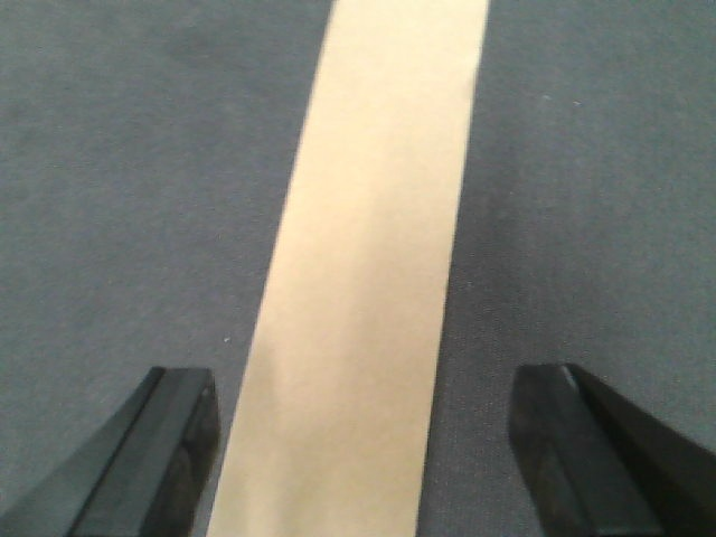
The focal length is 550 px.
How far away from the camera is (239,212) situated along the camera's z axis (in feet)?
1.13

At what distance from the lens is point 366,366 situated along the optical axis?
0.470 feet

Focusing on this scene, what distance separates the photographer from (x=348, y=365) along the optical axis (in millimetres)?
143

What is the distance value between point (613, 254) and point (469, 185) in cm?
9.2

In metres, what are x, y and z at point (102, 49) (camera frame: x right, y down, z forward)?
(-0.177, -0.140, 0.387)

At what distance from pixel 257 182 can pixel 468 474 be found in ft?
0.69

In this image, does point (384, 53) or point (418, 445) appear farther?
point (384, 53)

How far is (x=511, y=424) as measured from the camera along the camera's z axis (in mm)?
108

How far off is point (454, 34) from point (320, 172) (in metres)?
0.07

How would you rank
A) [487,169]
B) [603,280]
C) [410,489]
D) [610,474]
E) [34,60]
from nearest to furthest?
[610,474], [410,489], [603,280], [487,169], [34,60]

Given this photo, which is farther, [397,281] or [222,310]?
[222,310]

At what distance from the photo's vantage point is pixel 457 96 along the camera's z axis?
17.6cm

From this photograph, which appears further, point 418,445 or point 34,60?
point 34,60

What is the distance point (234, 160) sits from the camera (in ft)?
1.16

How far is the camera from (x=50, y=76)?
15.06 inches

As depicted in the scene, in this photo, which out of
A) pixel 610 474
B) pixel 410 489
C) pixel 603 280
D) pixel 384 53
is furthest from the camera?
pixel 603 280

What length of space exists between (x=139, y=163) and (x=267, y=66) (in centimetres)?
10.7

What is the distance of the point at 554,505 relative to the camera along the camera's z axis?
82 mm

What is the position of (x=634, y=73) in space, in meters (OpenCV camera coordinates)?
(0.178, -0.114, 0.357)

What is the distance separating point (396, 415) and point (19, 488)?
0.865 ft

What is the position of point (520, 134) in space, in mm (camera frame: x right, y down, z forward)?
(103, -73, 348)

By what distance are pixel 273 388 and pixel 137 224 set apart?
0.24m

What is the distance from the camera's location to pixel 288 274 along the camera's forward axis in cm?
15.6
